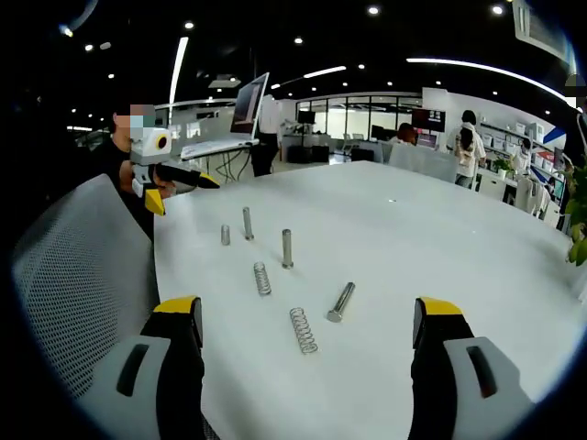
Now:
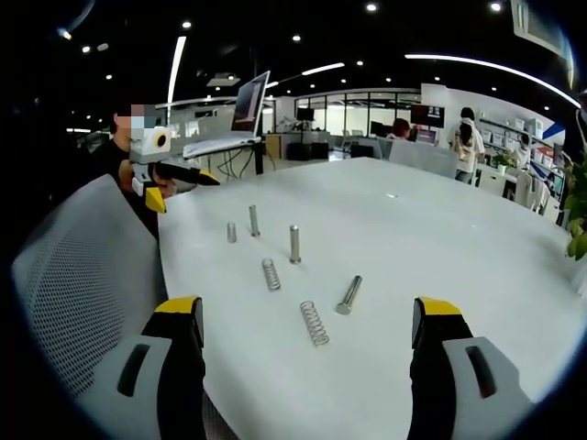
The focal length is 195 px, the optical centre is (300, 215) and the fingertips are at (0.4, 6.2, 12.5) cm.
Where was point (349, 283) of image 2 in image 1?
[342, 289]
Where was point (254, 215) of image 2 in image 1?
[248, 218]
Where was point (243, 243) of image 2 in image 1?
[236, 246]
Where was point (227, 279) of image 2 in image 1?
[218, 282]
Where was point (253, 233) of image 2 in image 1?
[247, 236]
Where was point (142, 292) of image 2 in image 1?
[137, 293]
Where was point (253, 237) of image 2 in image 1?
[247, 240]
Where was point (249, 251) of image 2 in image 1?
[242, 254]
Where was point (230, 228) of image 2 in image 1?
[224, 231]
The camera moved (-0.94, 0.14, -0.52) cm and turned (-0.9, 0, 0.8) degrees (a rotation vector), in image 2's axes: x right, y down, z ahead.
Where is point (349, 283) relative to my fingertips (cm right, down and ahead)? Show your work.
In image 1: (342, 289)
Lens distortion: small
Corrected for the turn = (342, 289) rotated by (0.9, 0, -0.8) degrees = (343, 285)
Disparity in x = 343 - 349 = -6 px, too small to triangulate
Depth ≈ 24.1 cm
Right of the camera ≈ 6.5 cm
Down from the camera ≈ 8.9 cm
From the fingertips = (right, down, depth) - fingertips = (6.5, 8.9, 24.1) - (0.4, 6.2, 12.5) = (6.1, 2.7, 11.6) cm
Between the fingers? no
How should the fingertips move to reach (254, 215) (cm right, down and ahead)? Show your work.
In image 1: (248, 218)
Lens distortion: small
Corrected for the turn = (248, 218) rotated by (0.9, 0, -0.8) degrees = (248, 216)
Disparity in x = 248 - 254 = -6 px, too small to triangulate
Depth ≈ 33.2 cm
Right of the camera ≈ -8.0 cm
Down from the camera ≈ 0.0 cm
From the fingertips = (right, down, depth) - fingertips = (-8.0, 0.0, 33.2) - (0.4, 6.2, 12.5) = (-8.4, -6.2, 20.7) cm
Between the fingers? no
